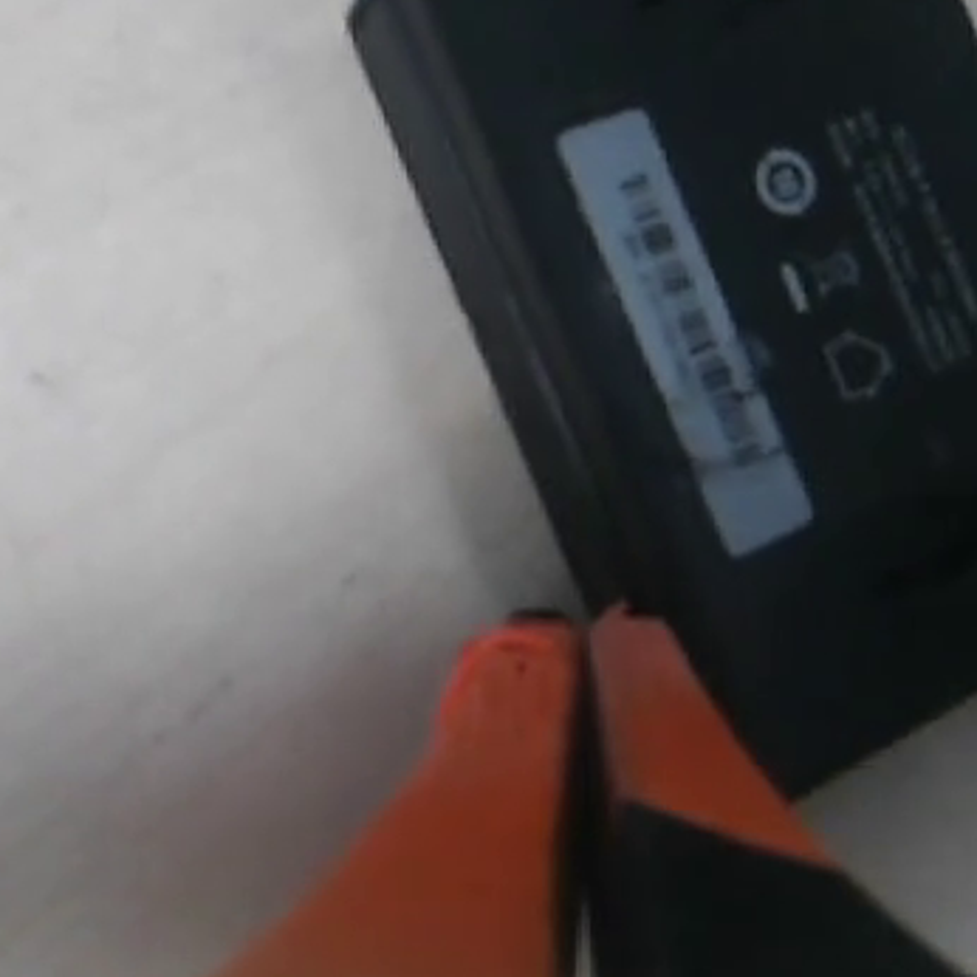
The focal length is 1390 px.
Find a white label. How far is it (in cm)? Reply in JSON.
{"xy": [653, 255], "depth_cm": 11.9}
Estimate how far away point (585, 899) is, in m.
0.10
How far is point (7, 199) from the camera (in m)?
0.13
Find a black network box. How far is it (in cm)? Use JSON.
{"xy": [775, 297], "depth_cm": 12.2}
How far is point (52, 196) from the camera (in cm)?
12.8
